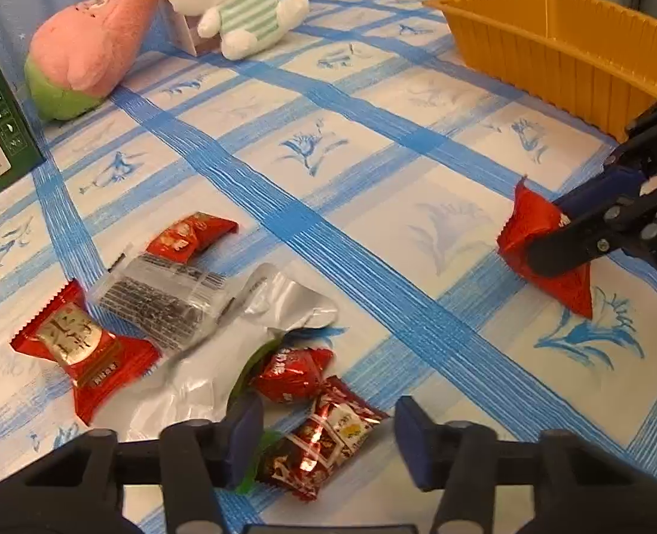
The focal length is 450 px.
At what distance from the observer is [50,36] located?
0.41 m

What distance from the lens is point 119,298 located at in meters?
0.21

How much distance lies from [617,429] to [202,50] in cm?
57.5

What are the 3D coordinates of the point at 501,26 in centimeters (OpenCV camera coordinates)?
(13.3, -18.9, 29.3)

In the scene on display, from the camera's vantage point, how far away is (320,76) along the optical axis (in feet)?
1.30

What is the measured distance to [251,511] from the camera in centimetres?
15.1

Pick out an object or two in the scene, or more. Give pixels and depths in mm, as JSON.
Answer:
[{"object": "flat silver pouch", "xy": [247, 349], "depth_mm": 171}, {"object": "dark red foil candy", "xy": [324, 451], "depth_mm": 153}, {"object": "gold label", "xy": [82, 346], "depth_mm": 184}]

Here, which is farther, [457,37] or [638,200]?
[457,37]

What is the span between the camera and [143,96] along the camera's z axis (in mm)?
451

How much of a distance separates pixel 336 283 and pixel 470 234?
7.9 cm

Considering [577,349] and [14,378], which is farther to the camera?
[14,378]

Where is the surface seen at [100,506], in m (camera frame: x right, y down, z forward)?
(-0.038, 0.039, 0.059)

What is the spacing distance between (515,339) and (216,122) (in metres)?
0.30

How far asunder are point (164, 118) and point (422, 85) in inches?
9.42

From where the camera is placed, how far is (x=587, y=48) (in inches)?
15.78

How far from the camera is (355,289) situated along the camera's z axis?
0.725 feet

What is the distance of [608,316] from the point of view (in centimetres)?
18.6
